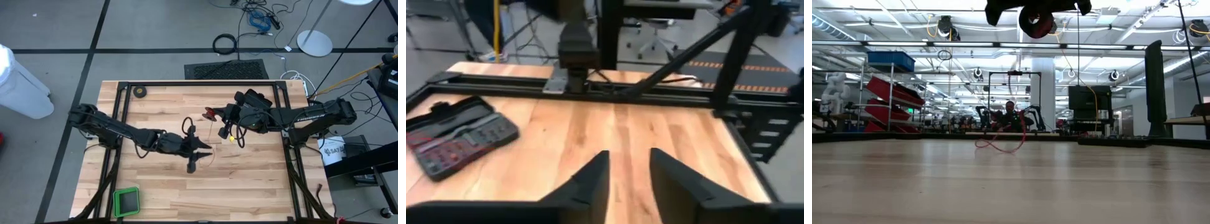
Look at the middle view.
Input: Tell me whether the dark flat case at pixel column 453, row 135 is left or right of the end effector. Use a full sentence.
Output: Relative to the end effector, the dark flat case at pixel column 453, row 135 falls on the left.
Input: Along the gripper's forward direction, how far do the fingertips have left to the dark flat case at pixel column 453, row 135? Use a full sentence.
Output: In the pointing direction, the distance still to close between the jaws and the dark flat case at pixel column 453, row 135 is 263 mm.
